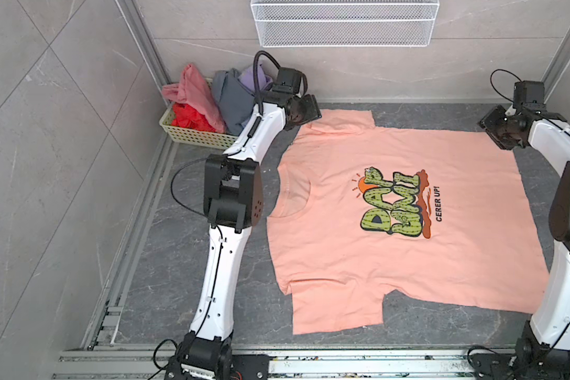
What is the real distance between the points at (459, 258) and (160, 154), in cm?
90.0
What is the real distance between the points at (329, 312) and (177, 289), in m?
0.345
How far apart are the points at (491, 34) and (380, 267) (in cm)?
70.4
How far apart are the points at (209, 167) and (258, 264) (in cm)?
34.4
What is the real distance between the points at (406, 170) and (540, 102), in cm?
38.4
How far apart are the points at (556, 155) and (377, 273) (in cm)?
46.2
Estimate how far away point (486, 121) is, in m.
0.934
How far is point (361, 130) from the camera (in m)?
1.156
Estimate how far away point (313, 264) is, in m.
0.893
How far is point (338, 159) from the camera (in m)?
1.097
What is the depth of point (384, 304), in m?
0.837
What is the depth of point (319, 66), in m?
1.156
